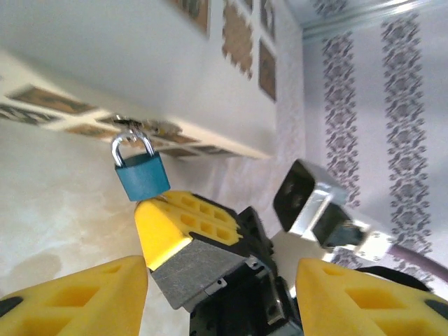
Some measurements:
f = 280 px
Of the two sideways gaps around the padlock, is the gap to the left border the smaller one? yes
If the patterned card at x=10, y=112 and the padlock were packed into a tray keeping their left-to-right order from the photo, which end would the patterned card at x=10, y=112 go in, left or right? left
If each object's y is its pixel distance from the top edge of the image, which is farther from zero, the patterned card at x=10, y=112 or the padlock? the padlock
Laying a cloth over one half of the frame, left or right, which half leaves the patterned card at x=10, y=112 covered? left
